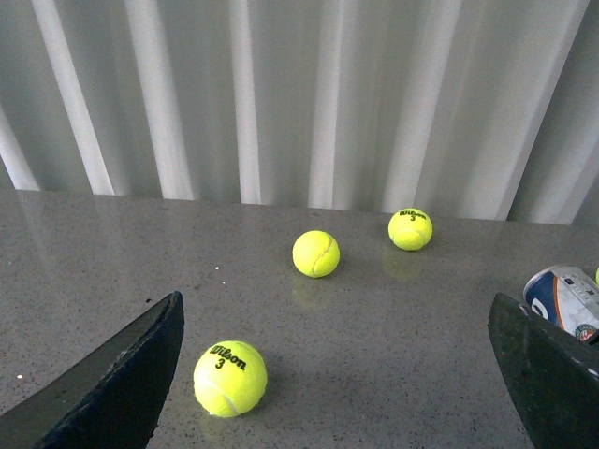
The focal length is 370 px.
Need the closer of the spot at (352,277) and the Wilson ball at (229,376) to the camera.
The Wilson ball at (229,376)
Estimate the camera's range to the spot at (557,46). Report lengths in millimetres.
544 millimetres
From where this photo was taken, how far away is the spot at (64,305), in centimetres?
46.6 centimetres
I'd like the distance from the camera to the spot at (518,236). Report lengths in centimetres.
66.6 centimetres
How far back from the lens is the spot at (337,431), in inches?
13.4 inches
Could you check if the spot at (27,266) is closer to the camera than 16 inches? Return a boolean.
False
